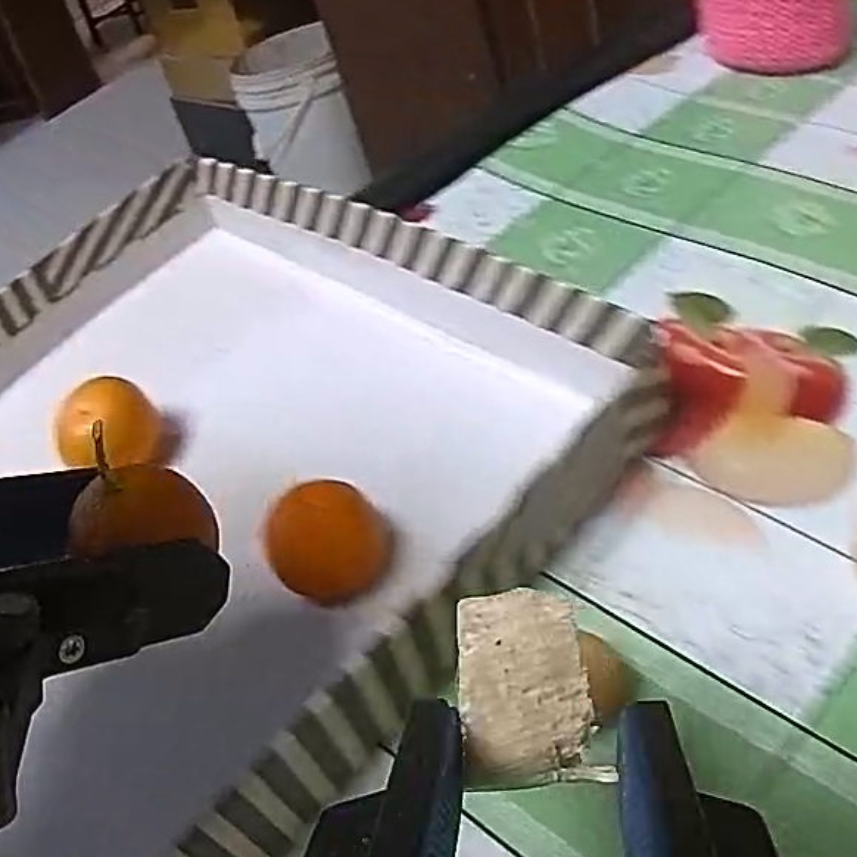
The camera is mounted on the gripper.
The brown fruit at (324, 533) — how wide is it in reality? For the brown fruit at (324, 533), the width is 3.0 cm.
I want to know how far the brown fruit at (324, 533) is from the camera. The distance between the lens and the brown fruit at (324, 533) is 21.6 cm.
